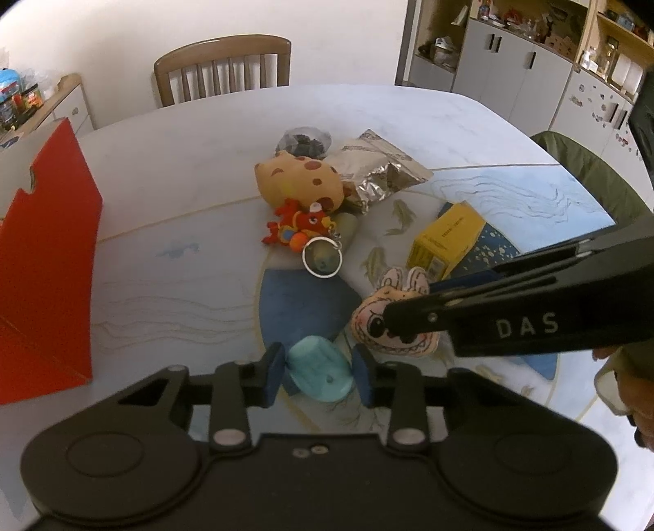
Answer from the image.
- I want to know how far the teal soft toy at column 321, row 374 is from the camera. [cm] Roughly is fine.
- 14 centimetres
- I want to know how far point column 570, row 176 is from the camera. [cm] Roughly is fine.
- 37 centimetres
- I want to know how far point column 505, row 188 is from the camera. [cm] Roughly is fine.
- 31 centimetres
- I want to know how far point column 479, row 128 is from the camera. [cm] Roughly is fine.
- 42 centimetres
